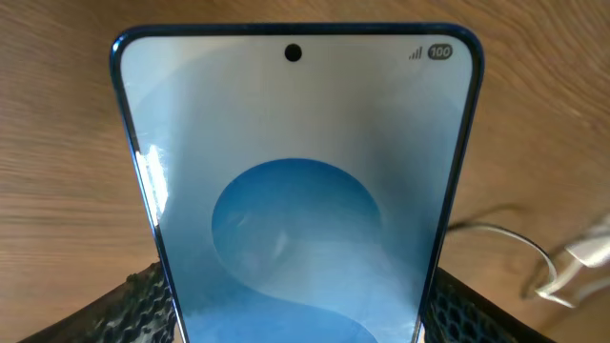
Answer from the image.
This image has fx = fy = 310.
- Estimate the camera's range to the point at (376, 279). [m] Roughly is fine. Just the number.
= 0.09
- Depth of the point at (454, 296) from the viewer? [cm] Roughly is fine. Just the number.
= 8
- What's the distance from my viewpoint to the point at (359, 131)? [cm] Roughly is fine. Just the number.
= 7
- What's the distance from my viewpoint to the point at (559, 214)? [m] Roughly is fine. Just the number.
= 0.35
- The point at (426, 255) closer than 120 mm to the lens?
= yes
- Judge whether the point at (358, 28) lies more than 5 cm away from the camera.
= yes
